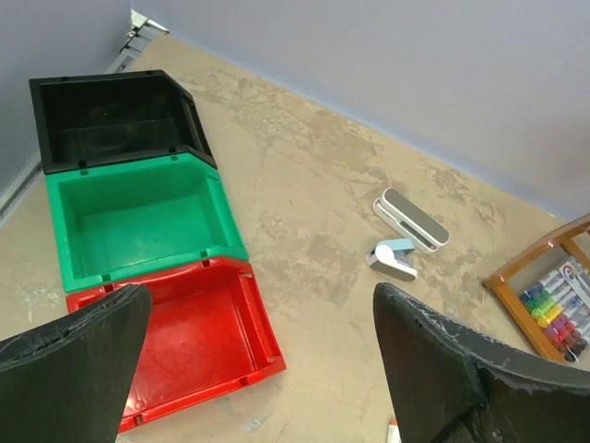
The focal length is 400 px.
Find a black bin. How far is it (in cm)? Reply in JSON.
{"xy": [112, 117], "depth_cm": 50.1}
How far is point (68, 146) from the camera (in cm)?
47.6
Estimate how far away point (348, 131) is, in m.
0.610
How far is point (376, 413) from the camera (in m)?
0.438
